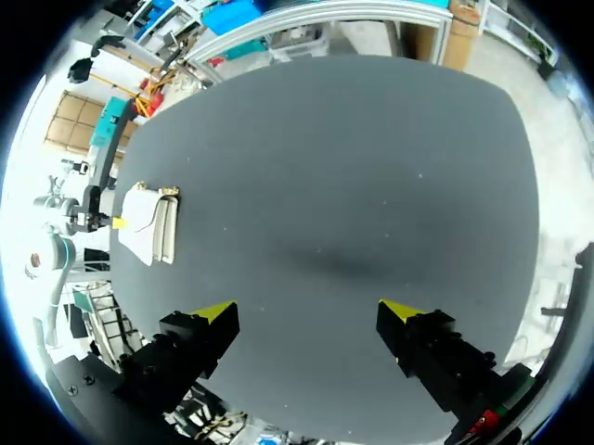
Identify the one closer to the camera: pixel (309, 302) or the spot near (149, 233).
pixel (309, 302)
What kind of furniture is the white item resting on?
Table
I'd like to know the distance between the spot near (149, 233) and pixel (156, 249). I need it in metres. Leave out the unit.
0.033
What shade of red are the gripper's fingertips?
Yellow
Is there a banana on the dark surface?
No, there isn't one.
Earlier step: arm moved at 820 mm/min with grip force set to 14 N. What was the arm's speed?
820 mm/min
